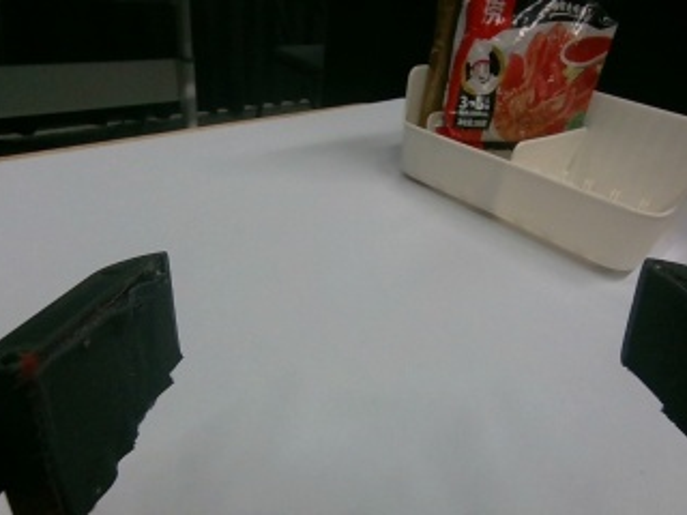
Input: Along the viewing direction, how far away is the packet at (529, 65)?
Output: ~361 mm
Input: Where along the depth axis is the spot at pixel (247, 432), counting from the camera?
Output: ~189 mm
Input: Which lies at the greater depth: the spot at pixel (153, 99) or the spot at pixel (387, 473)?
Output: The spot at pixel (153, 99)
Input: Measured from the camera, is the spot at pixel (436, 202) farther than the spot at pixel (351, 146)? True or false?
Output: False
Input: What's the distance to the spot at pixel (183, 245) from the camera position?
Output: ~297 mm
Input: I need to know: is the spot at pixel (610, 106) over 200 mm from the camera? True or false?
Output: True
